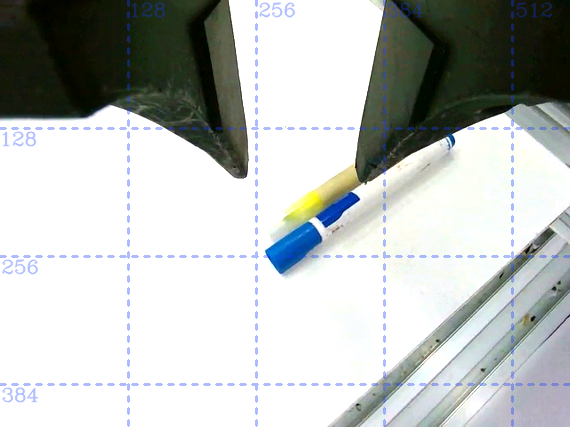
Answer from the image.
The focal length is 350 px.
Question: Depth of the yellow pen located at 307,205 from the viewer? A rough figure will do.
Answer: 209mm

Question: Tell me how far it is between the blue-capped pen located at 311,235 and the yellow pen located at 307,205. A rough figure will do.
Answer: 20mm

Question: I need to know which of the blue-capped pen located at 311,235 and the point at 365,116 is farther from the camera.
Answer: the blue-capped pen located at 311,235

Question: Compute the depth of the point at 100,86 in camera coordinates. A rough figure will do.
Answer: 39mm

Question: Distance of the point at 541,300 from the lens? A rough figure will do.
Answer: 247mm

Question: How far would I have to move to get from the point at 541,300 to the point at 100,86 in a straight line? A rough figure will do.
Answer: 299mm

